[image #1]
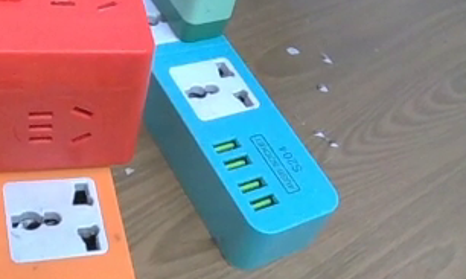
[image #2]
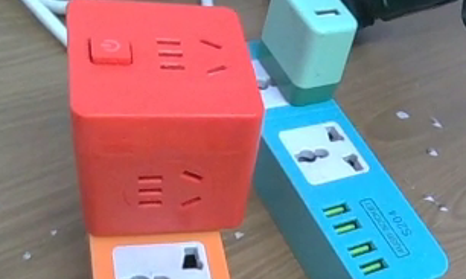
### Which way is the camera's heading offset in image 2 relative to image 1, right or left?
left

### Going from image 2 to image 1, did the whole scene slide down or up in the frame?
up

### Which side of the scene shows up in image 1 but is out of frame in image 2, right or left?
right

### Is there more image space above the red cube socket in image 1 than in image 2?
no

